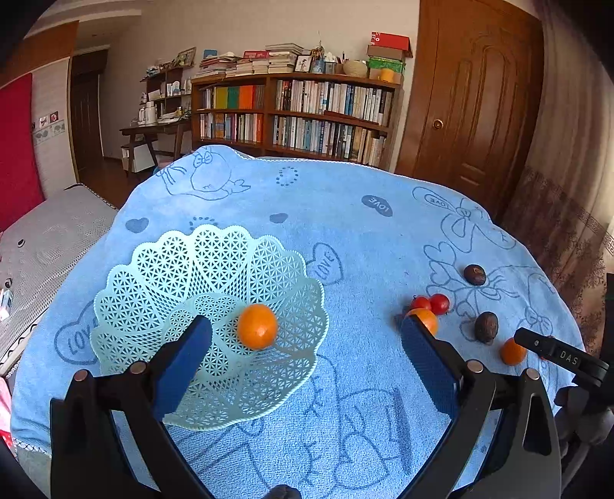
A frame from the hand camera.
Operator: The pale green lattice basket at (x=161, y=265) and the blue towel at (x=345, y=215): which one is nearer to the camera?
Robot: The pale green lattice basket
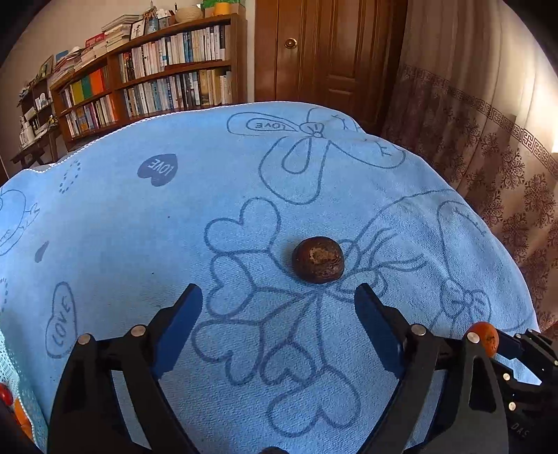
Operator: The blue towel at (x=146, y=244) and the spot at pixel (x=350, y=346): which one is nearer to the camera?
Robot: The spot at pixel (x=350, y=346)
